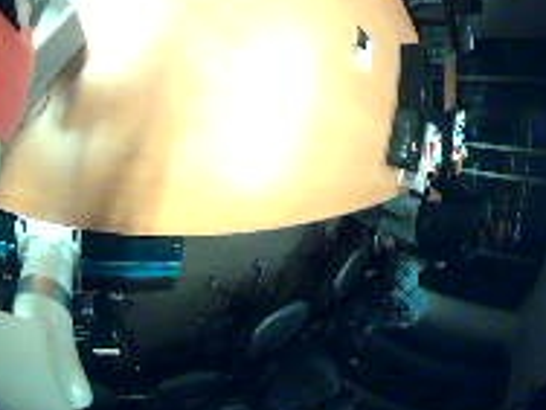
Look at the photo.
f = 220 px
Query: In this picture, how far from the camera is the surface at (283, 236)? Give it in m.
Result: 2.013 meters.
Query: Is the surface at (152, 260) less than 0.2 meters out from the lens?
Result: No.
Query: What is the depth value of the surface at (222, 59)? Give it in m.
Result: 0.361 meters.
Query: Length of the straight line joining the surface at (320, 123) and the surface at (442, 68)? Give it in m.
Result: 3.709 meters.
